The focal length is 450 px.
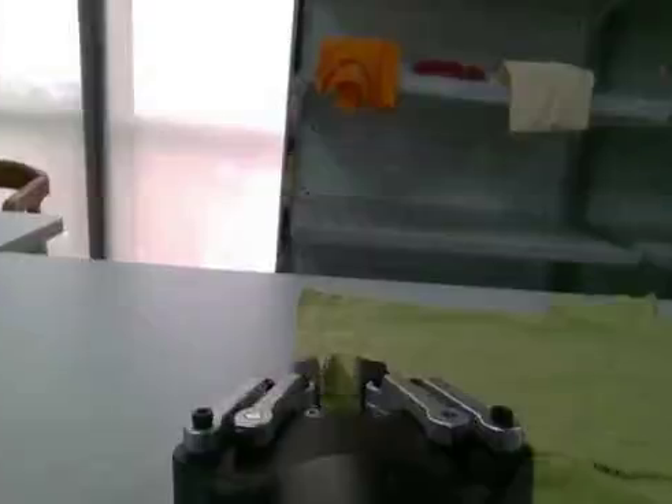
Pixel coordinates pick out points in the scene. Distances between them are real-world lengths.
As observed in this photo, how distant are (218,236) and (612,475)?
1.514 m

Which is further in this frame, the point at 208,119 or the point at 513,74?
the point at 208,119

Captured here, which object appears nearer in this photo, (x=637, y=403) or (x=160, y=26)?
(x=637, y=403)

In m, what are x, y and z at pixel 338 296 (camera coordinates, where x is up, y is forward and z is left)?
(-0.048, 0.491, -0.002)

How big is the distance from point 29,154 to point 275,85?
921mm

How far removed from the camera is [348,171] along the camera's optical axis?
142.1 centimetres

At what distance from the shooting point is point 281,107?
1.524 metres

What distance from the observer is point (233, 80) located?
1.505 metres

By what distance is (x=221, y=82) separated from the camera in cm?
150.8

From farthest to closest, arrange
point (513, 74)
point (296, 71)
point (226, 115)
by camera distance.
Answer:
point (226, 115), point (296, 71), point (513, 74)

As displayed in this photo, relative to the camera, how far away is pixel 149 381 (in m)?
0.304

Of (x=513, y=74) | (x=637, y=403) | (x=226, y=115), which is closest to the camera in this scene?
(x=637, y=403)

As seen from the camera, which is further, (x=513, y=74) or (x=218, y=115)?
(x=218, y=115)

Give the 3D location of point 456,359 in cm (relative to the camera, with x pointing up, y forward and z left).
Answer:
(-9.1, 38.6, -10.1)

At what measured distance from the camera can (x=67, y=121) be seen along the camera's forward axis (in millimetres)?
1534

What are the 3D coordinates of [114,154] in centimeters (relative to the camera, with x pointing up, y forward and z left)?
(34.9, 156.7, 79.3)

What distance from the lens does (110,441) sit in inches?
9.59

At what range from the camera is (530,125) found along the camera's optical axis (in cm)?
106.7

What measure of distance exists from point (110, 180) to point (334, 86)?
1009 mm

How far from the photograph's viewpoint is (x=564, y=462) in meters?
0.271

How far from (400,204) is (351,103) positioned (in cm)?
47.5

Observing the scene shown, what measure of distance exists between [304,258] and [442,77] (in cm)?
67.6

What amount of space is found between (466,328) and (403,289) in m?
0.106
